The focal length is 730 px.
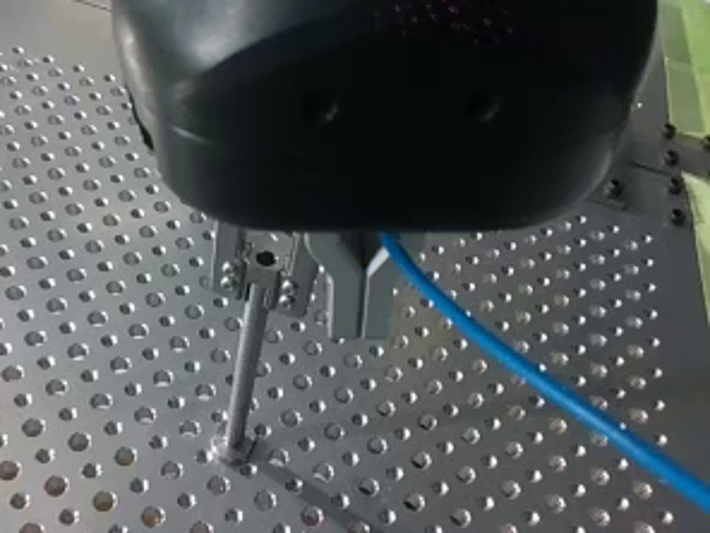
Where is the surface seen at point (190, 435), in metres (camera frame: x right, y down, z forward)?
(-0.071, 0.074, 0.311)

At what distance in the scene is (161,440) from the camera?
0.30 m

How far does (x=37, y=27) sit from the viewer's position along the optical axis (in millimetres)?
465

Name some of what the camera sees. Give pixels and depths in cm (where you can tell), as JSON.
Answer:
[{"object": "blue cable", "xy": [560, 397]}, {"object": "upright post", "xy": [248, 373], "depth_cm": 26.2}]

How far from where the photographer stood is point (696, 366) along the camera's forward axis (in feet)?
1.29

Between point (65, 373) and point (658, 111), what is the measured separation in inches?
17.42

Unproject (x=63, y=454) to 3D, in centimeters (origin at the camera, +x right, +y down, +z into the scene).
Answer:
(-11.8, 7.7, 28.8)

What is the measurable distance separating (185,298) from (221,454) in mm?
85

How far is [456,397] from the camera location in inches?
13.67

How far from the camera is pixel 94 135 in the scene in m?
0.41

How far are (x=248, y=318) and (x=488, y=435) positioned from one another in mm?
151

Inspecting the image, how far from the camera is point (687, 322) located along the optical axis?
0.41 m

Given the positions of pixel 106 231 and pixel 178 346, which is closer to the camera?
pixel 178 346

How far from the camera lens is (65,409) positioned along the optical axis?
0.30 meters

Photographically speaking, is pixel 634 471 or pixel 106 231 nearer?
pixel 634 471

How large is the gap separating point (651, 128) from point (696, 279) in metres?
0.14

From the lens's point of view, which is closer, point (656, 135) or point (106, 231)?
point (106, 231)

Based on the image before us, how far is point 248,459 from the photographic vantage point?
0.30m
